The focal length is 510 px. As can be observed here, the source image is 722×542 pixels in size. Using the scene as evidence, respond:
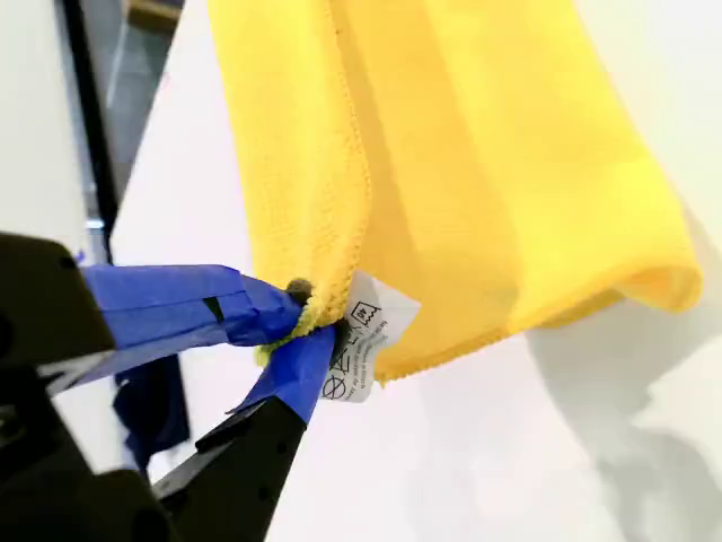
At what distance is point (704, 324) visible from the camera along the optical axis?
0.204 m

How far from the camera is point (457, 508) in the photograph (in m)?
0.295

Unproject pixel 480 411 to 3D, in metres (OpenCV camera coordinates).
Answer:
(0.063, 0.077, 0.278)

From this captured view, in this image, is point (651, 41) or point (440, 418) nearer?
point (651, 41)

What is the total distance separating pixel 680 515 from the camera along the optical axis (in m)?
0.212

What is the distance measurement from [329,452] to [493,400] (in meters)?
0.147

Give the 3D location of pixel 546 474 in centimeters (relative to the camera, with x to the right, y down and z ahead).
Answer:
(9.1, 10.2, 25.6)

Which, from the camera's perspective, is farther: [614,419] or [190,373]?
[190,373]

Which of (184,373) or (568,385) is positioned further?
(184,373)

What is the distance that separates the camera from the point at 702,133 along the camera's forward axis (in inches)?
7.85

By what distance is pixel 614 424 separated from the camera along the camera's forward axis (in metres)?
0.232

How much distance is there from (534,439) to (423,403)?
0.224 ft

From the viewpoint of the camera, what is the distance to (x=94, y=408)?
29.02 inches

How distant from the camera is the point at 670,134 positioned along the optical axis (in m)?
0.206

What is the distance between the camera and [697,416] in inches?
8.19

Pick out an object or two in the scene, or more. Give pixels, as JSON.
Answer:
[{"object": "white tag", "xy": [363, 340]}]

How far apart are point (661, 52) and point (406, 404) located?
0.222 m

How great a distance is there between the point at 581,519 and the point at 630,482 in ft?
0.106
